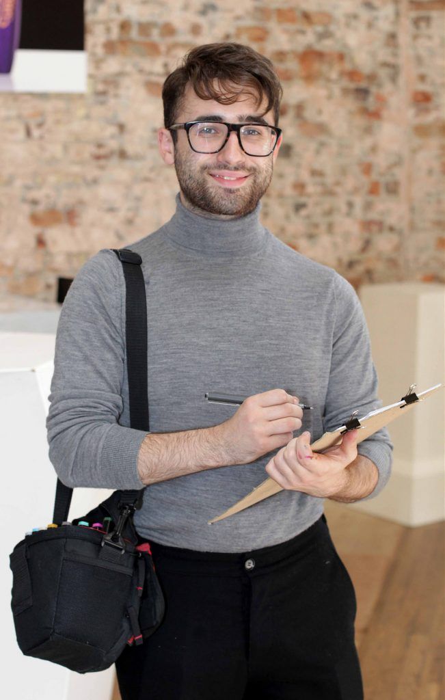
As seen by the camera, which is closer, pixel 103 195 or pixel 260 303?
pixel 260 303

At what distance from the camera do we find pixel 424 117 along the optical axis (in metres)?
5.06

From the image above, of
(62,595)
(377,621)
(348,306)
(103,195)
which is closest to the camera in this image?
(62,595)

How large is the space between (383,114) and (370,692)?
10.9 feet

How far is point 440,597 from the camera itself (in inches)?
143

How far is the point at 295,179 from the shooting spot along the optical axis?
4852 mm

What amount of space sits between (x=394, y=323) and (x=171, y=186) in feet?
4.67

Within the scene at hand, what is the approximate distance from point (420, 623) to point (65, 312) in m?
2.53

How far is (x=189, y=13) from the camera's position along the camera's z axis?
179 inches

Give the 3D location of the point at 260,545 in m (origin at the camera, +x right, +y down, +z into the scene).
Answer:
(0.07, 0.34, 1.49)

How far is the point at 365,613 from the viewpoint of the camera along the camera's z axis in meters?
3.49

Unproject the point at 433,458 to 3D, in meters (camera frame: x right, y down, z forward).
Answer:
(1.14, 0.58, 4.54)

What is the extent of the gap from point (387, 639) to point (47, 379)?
2082mm

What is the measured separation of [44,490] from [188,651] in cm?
54

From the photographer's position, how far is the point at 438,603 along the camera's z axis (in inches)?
141

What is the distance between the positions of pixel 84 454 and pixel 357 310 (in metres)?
0.61

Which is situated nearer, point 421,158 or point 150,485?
point 150,485

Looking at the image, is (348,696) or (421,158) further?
(421,158)

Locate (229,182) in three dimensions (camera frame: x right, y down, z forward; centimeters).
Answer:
(1, -30, 152)

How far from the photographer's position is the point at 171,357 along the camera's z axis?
57.6 inches

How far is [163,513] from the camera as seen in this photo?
1.48 metres

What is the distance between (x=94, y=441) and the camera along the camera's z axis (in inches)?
52.9

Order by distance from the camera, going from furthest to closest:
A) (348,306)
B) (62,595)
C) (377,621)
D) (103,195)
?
(103,195) → (377,621) → (348,306) → (62,595)
